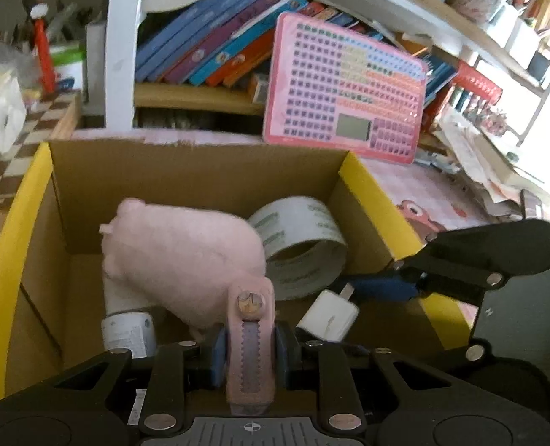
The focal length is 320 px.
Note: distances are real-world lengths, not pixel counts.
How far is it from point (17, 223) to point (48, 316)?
0.069 meters

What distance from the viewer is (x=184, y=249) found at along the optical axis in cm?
17.3

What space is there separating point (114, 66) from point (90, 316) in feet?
1.071

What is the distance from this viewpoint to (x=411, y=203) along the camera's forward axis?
473 millimetres

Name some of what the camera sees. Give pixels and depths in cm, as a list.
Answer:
- pink plush toy (185,254): 17.3 cm
- pink keyboard toy (346,89): 48.0 cm
- chessboard (0,169): 22.3 cm
- white bottle (128,329): 15.7 cm
- cardboard box (185,174): 21.7 cm
- slim pink utility knife (252,334): 12.8 cm

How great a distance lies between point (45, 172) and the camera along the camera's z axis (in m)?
0.162

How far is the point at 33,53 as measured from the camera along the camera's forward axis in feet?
1.009

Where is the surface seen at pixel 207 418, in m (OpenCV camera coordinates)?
(-0.014, 0.042, 0.057)

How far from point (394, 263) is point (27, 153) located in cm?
35.3

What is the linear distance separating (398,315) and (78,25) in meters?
0.617

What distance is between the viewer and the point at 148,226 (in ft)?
0.569

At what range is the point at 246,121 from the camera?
51.6 centimetres

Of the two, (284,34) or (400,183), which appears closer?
(284,34)

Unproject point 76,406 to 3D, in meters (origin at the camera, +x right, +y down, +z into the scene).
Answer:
(-0.046, 0.042, 0.053)

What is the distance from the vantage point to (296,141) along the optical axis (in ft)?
1.584

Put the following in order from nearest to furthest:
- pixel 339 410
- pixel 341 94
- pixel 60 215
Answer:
pixel 339 410
pixel 60 215
pixel 341 94

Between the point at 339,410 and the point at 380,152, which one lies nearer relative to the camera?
the point at 339,410

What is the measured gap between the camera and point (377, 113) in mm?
515
